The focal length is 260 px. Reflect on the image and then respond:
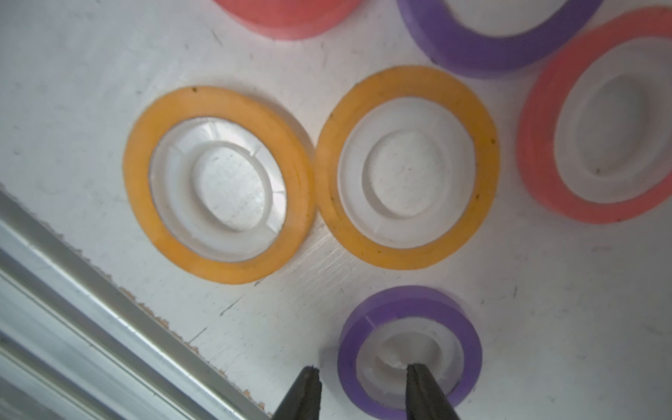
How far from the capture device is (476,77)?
0.073 meters

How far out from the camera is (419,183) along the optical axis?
0.080 metres

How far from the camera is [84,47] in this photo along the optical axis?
0.074 m

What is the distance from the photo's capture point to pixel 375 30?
71 millimetres

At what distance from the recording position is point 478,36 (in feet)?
0.227

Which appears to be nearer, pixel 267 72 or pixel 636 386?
pixel 267 72

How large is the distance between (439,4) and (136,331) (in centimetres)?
13.8

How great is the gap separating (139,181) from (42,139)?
3.1cm

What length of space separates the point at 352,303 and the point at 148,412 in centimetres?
9.7

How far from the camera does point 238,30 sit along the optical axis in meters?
0.073

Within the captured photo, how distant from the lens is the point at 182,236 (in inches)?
3.21

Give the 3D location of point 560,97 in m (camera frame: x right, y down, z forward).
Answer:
(0.063, -0.029, 0.072)

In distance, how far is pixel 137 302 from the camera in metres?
0.093

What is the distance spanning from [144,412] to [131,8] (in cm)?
13.4

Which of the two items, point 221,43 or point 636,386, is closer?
point 221,43

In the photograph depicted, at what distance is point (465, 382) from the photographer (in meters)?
0.094

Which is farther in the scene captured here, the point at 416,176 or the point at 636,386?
the point at 636,386

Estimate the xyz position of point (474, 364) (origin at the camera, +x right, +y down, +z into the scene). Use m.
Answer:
(0.052, 0.054, 0.092)

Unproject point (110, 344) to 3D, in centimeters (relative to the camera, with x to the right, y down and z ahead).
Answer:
(-8.5, 4.7, 9.7)

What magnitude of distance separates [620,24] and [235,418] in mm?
177

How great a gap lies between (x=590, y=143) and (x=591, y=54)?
0.077 ft
